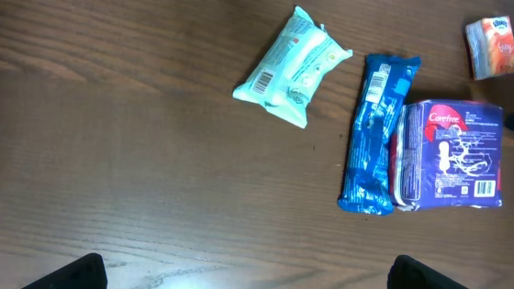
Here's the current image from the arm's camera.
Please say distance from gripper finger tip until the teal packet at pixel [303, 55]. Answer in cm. From the end effector fingertips to the teal packet at pixel [303, 55] it is 27.5 centimetres.
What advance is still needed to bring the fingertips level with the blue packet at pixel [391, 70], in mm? Moving straight along its axis, the tool tip reaches the level of the blue packet at pixel [391, 70] after 286 millimetres.
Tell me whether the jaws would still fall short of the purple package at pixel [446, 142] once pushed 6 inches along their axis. yes
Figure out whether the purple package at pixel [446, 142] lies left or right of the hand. Relative to the gripper, the purple package at pixel [446, 142] is on the right.
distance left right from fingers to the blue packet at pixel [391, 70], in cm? The lateral offset of the blue packet at pixel [391, 70] from the gripper fingertips is 16.8 centimetres right.
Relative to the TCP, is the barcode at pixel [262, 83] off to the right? yes
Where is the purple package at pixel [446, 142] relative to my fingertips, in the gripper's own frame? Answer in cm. Using the gripper's own axes, the move from the fingertips to the purple package at pixel [446, 142] is 22.1 centimetres right, 4.8 centimetres down and 23.4 centimetres forward.
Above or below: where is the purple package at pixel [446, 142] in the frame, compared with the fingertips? In the frame, the purple package at pixel [446, 142] is above the fingertips.
